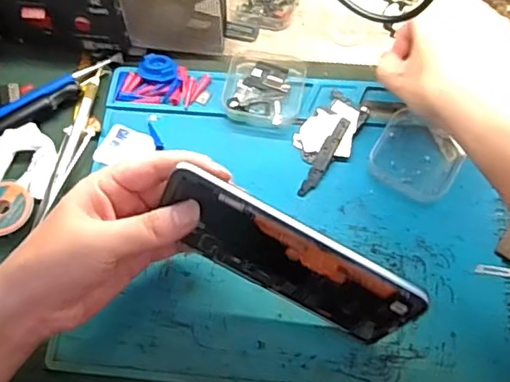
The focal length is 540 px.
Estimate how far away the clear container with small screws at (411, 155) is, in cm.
41.9
